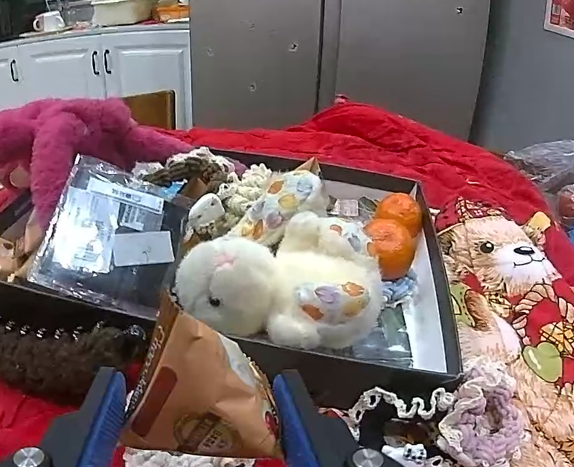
Query: How far away from the viewer does the spot at pixel <209, 268> sit in mm?
Result: 196 millimetres
Query: What's the distance between the orange-brown snack pouch near <205, 396> and the spot at pixel <117, 353> in mm?
Result: 96 millimetres
Query: Would you say the orange-brown snack pouch near <205, 396> or the spot at pixel <117, 353> is farther from the camera?
Result: the spot at pixel <117, 353>
Query: Can you tell how far the spot at pixel <542, 355> is from the camera in mm?
Result: 244 millimetres
Query: Depth reading at the spot at pixel <544, 197> in mm?
Result: 419 millimetres
Query: So how far away from us is the spot at pixel <67, 78> in this picture in mm?
Result: 1555 millimetres
Query: Tell me if the spot at pixel <190, 221> is farther away than the spot at pixel <244, 128>.
Result: no
